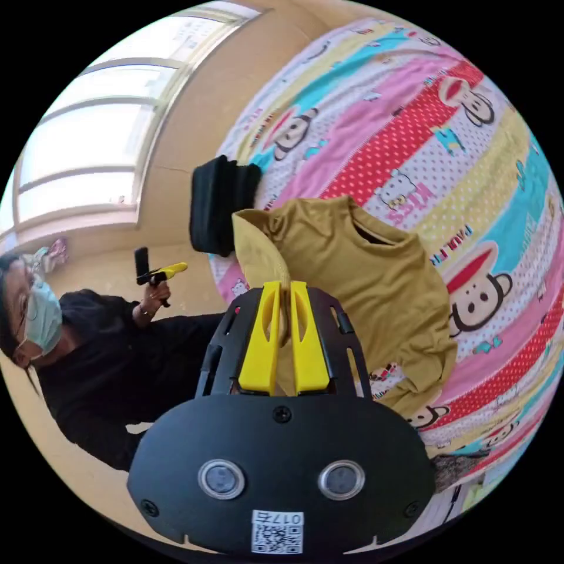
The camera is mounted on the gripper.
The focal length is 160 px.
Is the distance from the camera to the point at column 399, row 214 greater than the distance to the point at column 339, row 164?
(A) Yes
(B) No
(B)
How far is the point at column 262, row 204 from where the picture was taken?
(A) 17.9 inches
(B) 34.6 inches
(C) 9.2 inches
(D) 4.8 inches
(A)
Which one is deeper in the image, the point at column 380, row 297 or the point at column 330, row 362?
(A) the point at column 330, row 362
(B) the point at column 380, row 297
(B)
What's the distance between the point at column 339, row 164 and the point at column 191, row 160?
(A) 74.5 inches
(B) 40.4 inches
(B)
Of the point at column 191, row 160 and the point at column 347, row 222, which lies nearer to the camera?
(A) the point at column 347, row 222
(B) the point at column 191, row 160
(A)
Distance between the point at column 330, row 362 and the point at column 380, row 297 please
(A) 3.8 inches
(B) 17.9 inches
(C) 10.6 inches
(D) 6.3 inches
(C)
